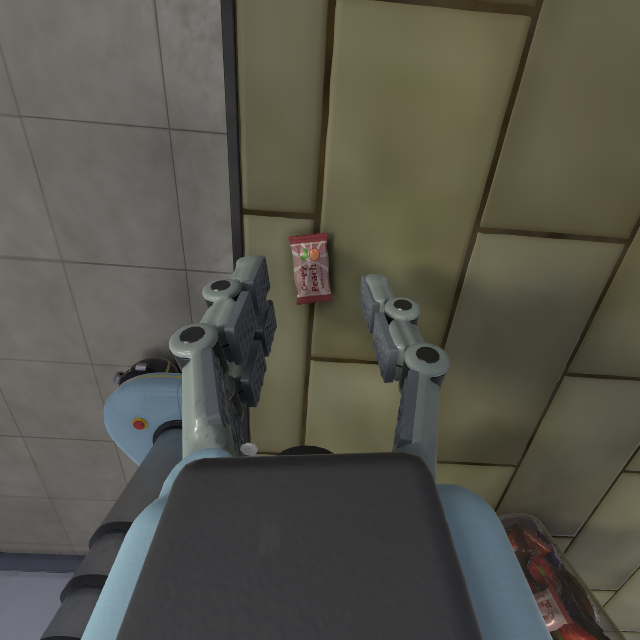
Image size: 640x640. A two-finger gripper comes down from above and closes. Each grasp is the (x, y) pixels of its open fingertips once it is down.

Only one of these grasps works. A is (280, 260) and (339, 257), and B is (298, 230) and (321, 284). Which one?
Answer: A

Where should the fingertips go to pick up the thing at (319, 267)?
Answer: [[277, 271], [346, 265]]

